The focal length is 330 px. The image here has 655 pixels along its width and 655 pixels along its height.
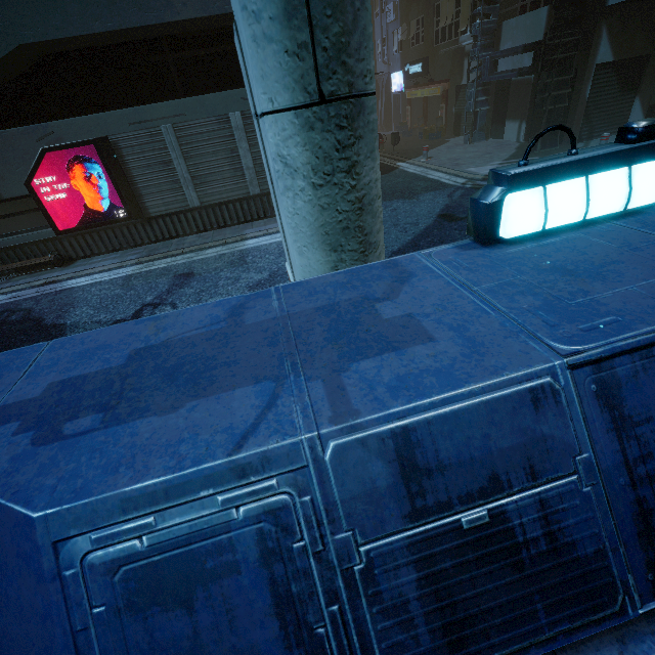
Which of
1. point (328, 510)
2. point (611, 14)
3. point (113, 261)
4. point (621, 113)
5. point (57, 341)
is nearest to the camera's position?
point (328, 510)

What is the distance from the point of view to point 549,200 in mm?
1944

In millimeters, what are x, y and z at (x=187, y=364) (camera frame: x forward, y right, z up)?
(1528, -652, -174)

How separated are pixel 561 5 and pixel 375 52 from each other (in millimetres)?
20939

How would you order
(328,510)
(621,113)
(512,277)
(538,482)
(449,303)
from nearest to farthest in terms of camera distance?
(328,510), (538,482), (449,303), (512,277), (621,113)

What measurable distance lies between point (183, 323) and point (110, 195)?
1021 centimetres

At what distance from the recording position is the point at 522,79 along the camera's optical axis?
14.2 metres

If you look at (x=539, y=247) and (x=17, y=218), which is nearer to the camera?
(x=539, y=247)

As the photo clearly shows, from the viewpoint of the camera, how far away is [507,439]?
3.80ft

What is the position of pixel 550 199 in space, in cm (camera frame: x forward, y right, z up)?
(194, 132, 76)

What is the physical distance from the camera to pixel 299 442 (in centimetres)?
109

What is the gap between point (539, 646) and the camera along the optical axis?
112 centimetres

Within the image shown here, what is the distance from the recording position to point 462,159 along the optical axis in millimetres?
13922

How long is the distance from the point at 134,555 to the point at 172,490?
22cm

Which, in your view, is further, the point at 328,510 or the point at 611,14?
the point at 611,14

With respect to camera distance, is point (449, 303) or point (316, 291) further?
point (316, 291)

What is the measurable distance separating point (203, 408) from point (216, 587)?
577 mm

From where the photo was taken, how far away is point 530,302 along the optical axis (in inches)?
59.9

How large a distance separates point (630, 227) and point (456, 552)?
215 cm

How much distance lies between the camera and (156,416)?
50.5 inches

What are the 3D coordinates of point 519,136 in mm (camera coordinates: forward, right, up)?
(15156, 8881, 8833)

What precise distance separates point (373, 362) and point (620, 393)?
35.9 inches

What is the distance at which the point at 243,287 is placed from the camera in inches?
271
